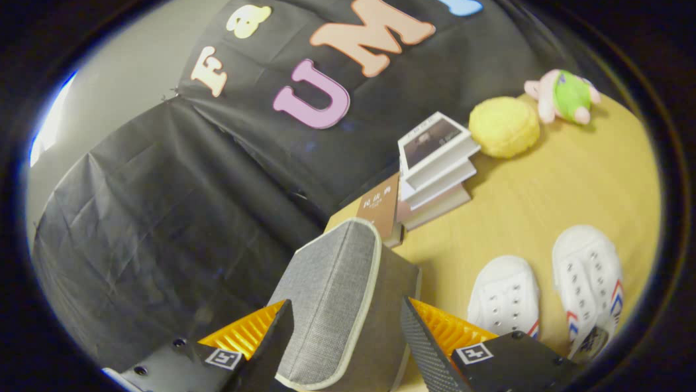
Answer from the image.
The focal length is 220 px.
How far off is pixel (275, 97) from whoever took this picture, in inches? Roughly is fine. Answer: about 34 inches
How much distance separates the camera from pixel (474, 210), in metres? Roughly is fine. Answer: about 0.37 metres
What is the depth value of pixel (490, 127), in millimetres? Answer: about 352 millimetres
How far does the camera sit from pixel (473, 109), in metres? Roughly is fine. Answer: about 0.65 metres
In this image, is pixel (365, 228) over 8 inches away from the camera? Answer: yep
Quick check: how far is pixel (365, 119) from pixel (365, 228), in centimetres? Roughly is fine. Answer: about 69 centimetres
